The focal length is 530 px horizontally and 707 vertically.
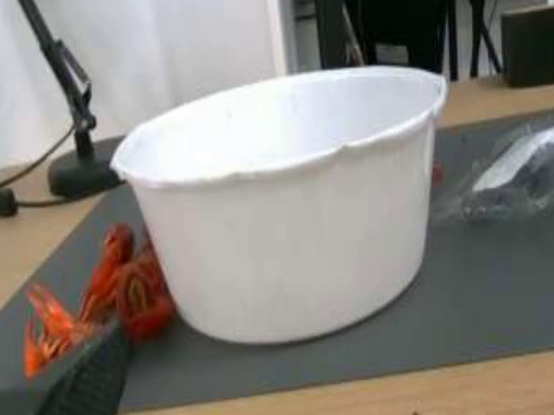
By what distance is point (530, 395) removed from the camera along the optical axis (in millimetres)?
245

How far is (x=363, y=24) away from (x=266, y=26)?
193.0 centimetres

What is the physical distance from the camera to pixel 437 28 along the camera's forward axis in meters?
2.540

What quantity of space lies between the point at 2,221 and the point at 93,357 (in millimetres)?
638

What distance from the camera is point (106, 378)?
0.346 feet

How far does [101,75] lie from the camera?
0.886 metres

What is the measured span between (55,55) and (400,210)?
0.585 meters

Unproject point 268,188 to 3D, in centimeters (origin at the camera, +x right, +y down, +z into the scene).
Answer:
(-0.4, -0.7, 27.7)

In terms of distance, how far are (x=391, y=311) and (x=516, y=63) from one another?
524 mm

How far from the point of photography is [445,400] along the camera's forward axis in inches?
10.00

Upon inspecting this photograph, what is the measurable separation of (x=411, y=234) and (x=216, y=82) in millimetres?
558

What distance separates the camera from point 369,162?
0.932ft

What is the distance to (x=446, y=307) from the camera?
320mm

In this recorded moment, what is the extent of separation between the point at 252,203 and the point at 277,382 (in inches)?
2.98

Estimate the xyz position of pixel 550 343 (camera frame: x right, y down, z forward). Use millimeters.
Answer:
(145, 54, 273)

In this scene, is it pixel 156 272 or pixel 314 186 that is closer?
pixel 314 186

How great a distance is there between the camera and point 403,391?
26.6 centimetres

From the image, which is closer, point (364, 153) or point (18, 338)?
point (364, 153)

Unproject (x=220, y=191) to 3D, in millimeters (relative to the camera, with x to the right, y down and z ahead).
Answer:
(-29, -6, 282)

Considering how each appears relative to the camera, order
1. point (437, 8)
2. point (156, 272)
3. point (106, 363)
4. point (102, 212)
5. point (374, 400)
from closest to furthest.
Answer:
point (106, 363), point (374, 400), point (156, 272), point (102, 212), point (437, 8)

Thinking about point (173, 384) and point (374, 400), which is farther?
point (173, 384)

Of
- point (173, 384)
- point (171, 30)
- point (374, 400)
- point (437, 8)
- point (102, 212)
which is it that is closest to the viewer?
point (374, 400)

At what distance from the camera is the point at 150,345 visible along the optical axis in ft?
1.147
